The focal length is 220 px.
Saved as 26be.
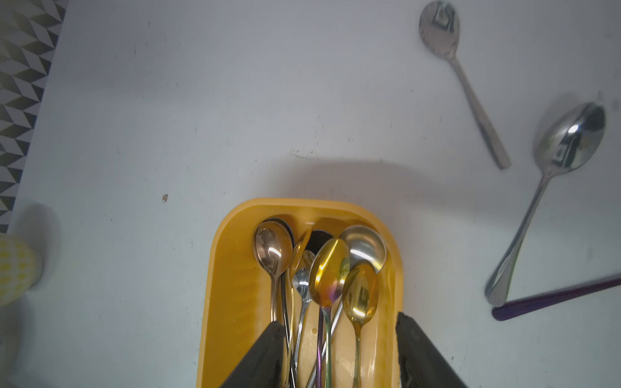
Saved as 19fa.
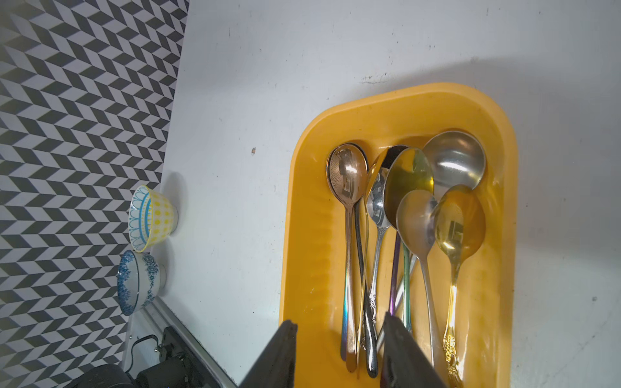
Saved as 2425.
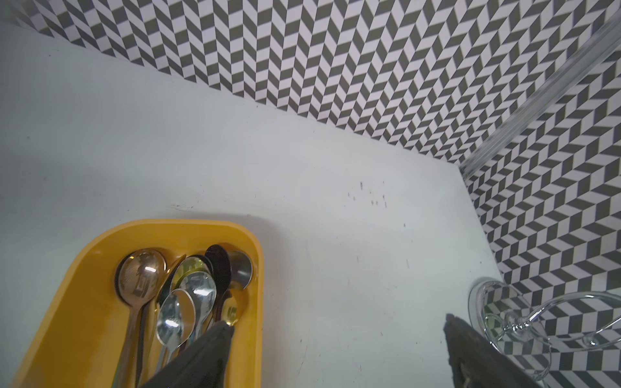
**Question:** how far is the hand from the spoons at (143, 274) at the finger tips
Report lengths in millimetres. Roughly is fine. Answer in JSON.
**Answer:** {"estimate_mm": 258}

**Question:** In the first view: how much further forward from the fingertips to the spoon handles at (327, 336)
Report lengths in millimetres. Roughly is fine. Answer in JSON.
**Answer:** {"estimate_mm": 75}

